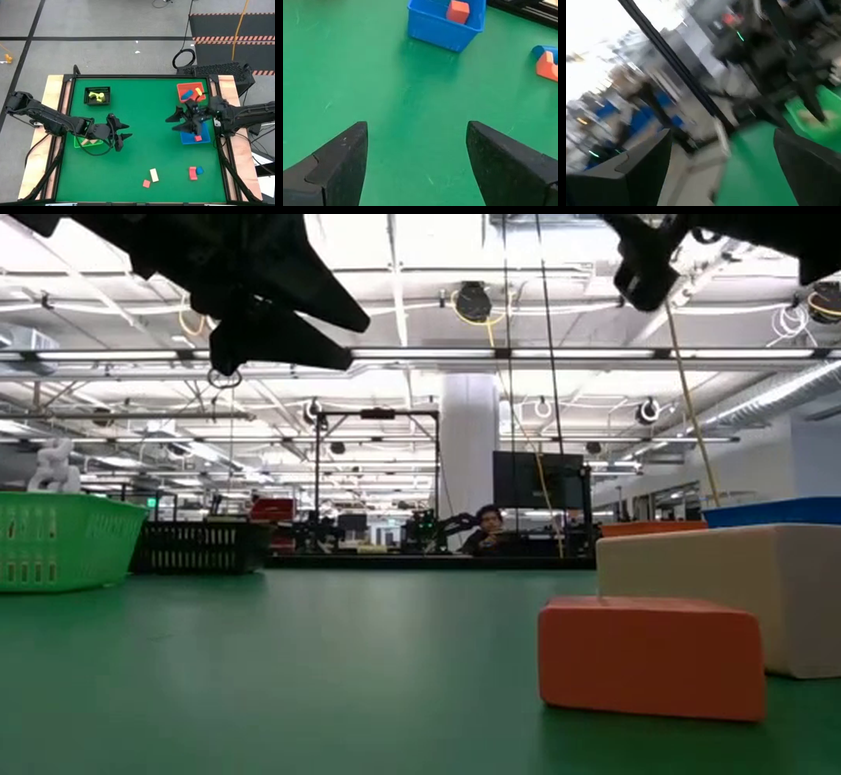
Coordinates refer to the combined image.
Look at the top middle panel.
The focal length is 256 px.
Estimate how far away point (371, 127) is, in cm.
29.0
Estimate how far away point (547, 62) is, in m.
0.39
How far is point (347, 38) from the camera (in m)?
0.38
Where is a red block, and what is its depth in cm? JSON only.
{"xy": [458, 10], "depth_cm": 42.7}
